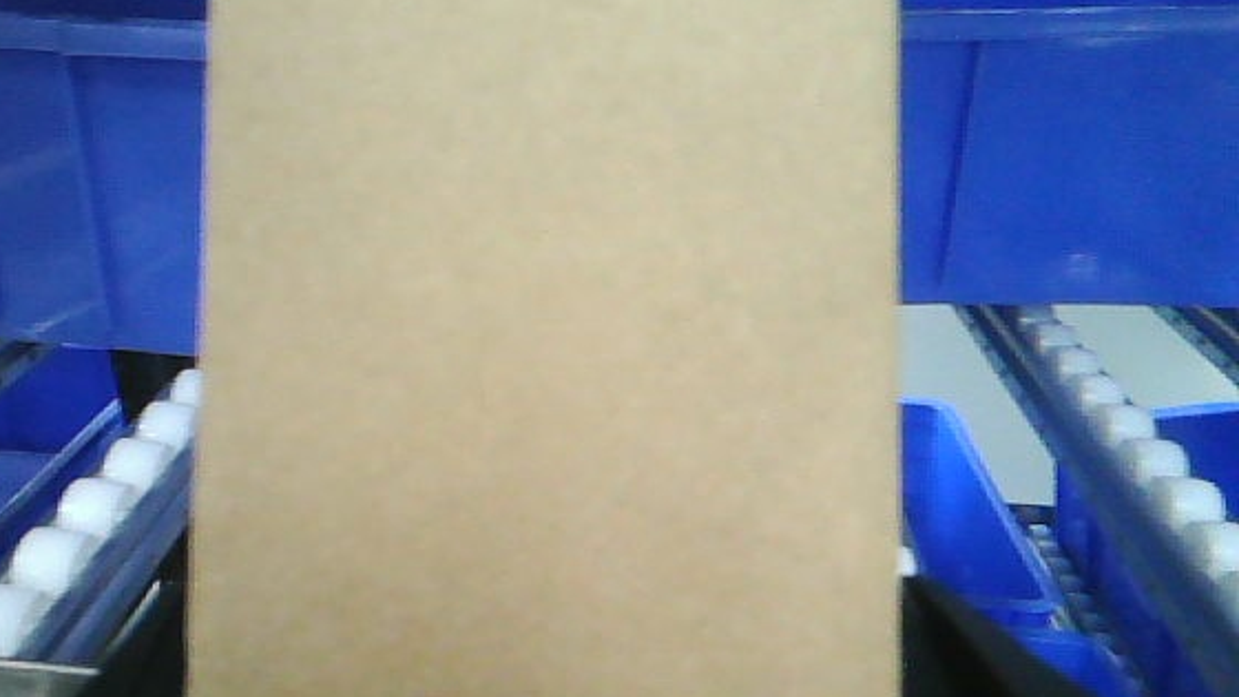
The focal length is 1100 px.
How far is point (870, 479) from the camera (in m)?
0.078
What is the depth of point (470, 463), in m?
0.078
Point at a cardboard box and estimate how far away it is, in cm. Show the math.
Pixel: (545, 390)
Opposite edges: (206, 389), (897, 389)
Span in pixels = 897 - 206 = 691 px
Real span ≈ 4.9 cm
Depth = focal length * real span / span in pixels = 1100 * 4.9 / 691 = 7.8 cm
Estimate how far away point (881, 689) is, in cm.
7.9
